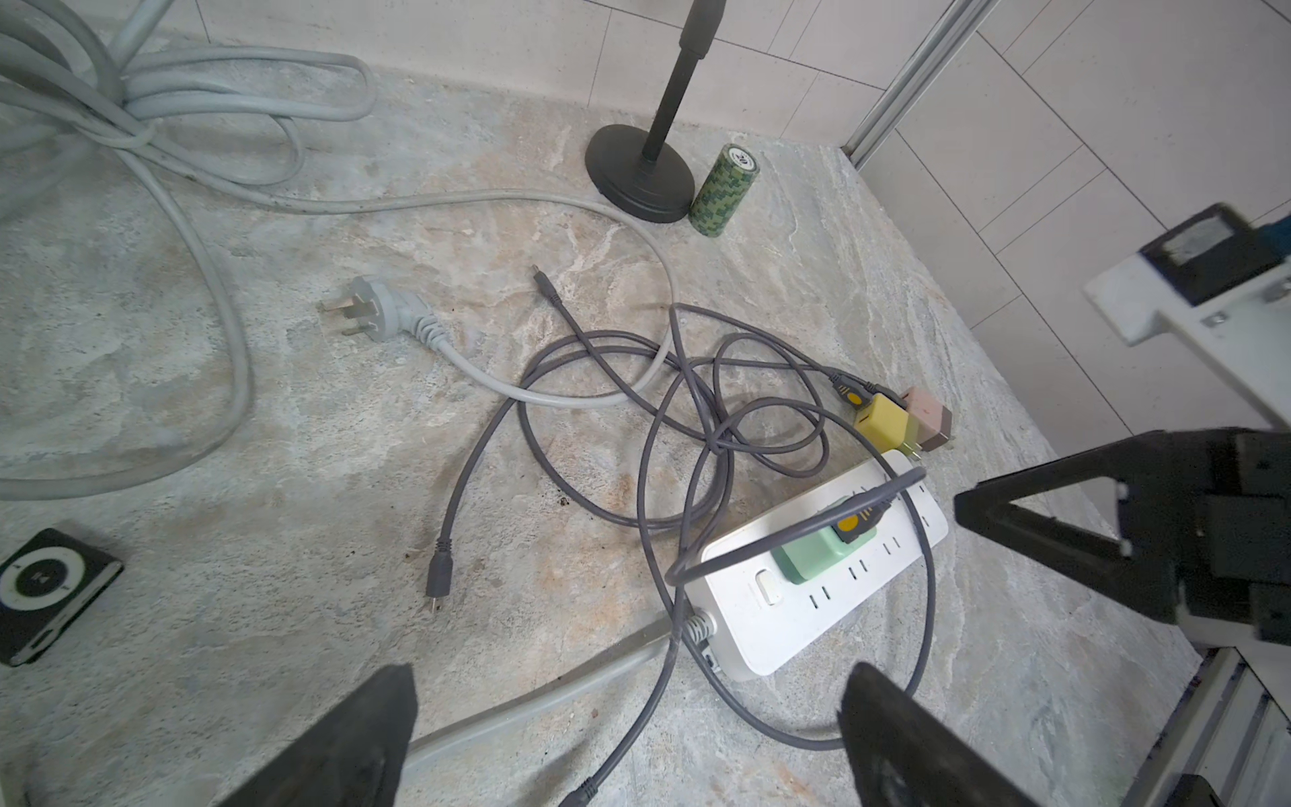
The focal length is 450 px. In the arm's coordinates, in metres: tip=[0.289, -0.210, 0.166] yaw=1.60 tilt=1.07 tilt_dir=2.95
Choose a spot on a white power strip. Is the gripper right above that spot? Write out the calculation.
White power strip: pixel (768, 615)
Where the gripper would land: (511, 704)
Gap right in the picture ≈ 0.134 m
Gap up in the picture ≈ 0.040 m
Picture right, in the arm's axes = (cos(yaw), sin(yaw)) = (cos(1.60), sin(1.60)) = (-0.029, 1.000)
Picture up, in the arm's axes = (-sin(yaw), cos(yaw)) = (-1.000, -0.029)
Move = gap right * picture right + gap up * picture up = 0.134 * (-0.029, 1.000) + 0.040 * (-1.000, -0.029) = (-0.044, 0.133) m
Goal = tip + move = (0.289, -0.210) + (-0.044, 0.133) = (0.245, -0.077) m
Length of the move = sqrt((-0.044)^2 + 0.133^2) = 0.140 m
Lined up (within 0.02 m)? 0.140 >= 0.02, so no
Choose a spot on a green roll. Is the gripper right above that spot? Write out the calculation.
Green roll: pixel (733, 175)
Where the gripper would land: (511, 704)
Gap right in the picture ≈ 0.134 m
Gap up in the picture ≈ 0.376 m
Picture right, in the arm's axes = (cos(yaw), sin(yaw)) = (cos(1.60), sin(1.60)) = (-0.029, 1.000)
Picture up, in the arm's axes = (-sin(yaw), cos(yaw)) = (-1.000, -0.029)
Move = gap right * picture right + gap up * picture up = 0.134 * (-0.029, 1.000) + 0.376 * (-1.000, -0.029) = (-0.380, 0.123) m
Goal = tip + move = (0.289, -0.210) + (-0.380, 0.123) = (-0.091, -0.087) m
Length of the move = sqrt((-0.380)^2 + 0.123^2) = 0.399 m
Lined up (within 0.02 m)? 0.399 >= 0.02, so no
